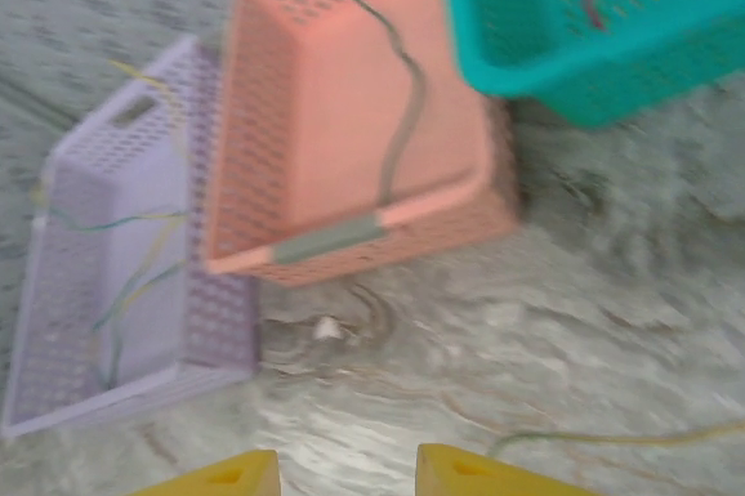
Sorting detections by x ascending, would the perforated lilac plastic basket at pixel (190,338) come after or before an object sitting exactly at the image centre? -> before
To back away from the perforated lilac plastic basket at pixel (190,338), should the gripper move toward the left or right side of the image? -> right
